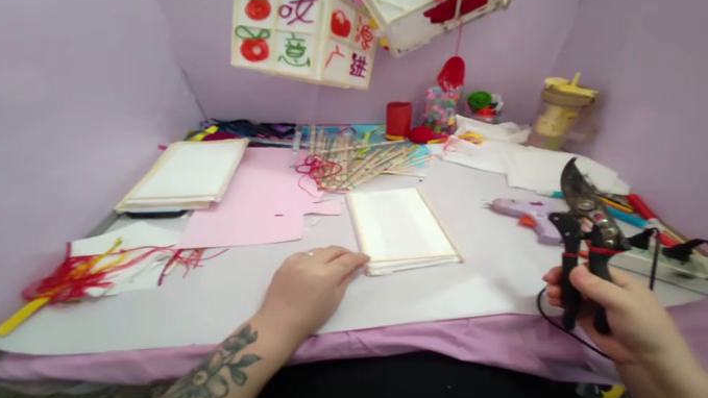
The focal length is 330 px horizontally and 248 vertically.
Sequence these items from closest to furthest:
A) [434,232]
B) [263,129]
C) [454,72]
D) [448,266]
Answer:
1. [448,266]
2. [434,232]
3. [454,72]
4. [263,129]

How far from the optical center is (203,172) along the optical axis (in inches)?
21.38

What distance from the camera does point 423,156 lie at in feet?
2.088

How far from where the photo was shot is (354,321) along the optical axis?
33.9 cm

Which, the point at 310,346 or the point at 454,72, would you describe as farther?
the point at 454,72

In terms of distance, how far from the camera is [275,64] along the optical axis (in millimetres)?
489

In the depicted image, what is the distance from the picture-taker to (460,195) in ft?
1.703

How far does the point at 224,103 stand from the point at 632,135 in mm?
806

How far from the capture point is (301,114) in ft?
2.505

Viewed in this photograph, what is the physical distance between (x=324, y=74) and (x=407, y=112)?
24.7cm

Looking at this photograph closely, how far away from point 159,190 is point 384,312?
1.278ft

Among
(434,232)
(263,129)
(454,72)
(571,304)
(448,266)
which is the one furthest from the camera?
(263,129)

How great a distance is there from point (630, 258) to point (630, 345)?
7.16 inches

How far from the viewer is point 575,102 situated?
520 millimetres

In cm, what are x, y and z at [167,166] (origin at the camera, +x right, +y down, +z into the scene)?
(-28.9, -6.9, 56.4)

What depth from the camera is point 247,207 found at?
517 millimetres

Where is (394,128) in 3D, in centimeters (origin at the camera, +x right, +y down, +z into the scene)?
(8.8, -20.1, 69.4)

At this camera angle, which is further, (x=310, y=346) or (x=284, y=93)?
(x=284, y=93)

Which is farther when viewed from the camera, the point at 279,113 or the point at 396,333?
the point at 279,113

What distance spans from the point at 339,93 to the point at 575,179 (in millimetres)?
577

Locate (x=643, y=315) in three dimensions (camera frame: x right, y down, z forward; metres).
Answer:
(0.228, 0.123, 0.233)

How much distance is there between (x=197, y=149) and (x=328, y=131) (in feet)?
0.871

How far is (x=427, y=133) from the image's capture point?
0.681 metres
